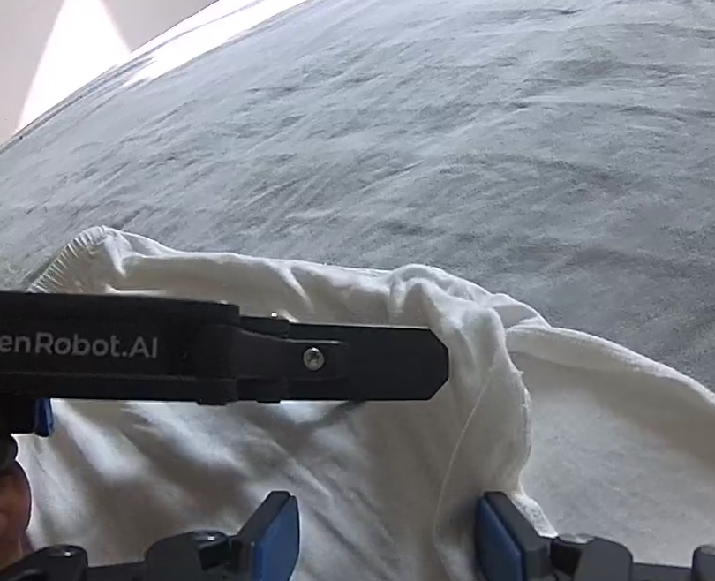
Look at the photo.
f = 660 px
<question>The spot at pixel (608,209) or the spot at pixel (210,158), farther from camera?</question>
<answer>the spot at pixel (210,158)</answer>
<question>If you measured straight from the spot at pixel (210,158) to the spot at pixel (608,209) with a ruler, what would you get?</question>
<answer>321 mm</answer>
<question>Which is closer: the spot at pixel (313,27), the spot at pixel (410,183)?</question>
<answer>the spot at pixel (410,183)</answer>
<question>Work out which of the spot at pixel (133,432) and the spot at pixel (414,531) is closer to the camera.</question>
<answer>the spot at pixel (414,531)</answer>
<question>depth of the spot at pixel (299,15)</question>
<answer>834 mm</answer>
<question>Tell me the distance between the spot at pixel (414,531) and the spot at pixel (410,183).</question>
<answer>200 mm</answer>
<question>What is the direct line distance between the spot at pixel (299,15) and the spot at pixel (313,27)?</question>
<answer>140 mm</answer>
